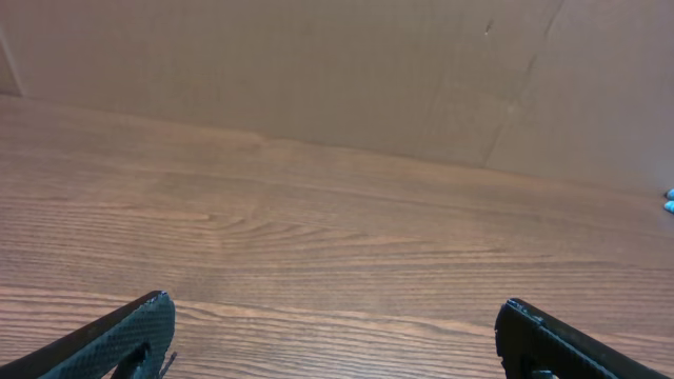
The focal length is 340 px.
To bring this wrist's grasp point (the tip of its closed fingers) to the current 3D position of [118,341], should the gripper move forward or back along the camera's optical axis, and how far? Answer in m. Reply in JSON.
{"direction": "back", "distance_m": 0.023}

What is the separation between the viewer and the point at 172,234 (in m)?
0.348

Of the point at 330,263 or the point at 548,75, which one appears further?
the point at 548,75

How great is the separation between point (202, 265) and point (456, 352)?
241 mm

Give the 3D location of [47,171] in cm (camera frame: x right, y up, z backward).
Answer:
(-34.0, 2.3, -39.6)

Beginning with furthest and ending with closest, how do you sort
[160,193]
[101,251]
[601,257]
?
[601,257] > [160,193] > [101,251]

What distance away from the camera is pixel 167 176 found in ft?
1.425

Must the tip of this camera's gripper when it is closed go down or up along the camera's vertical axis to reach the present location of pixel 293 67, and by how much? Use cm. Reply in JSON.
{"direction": "up", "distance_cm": 22.7}

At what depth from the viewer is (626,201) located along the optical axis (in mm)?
672

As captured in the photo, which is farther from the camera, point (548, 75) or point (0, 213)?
point (548, 75)

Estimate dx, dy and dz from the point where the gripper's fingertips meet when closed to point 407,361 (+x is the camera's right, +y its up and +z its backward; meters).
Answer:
(0.057, -0.105, -0.182)

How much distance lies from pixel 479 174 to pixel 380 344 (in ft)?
1.484

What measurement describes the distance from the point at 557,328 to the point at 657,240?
2.210ft

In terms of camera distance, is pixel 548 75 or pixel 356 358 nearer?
pixel 356 358

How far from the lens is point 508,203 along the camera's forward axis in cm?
56.0

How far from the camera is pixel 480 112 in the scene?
60.5 centimetres

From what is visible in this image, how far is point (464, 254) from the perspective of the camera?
417 mm

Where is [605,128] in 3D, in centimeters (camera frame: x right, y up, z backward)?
(50.4, 11.7, -64.1)

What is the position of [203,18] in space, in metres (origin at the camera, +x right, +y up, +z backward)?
(-0.194, 0.248, -0.489)

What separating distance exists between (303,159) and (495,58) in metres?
0.352

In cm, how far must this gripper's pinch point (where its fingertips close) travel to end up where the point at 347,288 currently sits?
24.5

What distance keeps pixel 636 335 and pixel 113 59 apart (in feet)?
2.486

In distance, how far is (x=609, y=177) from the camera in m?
0.705

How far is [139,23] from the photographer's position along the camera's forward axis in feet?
1.595

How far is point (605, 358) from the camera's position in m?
0.062

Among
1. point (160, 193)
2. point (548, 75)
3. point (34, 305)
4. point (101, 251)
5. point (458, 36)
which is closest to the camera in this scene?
point (34, 305)

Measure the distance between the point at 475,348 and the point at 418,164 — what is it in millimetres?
375
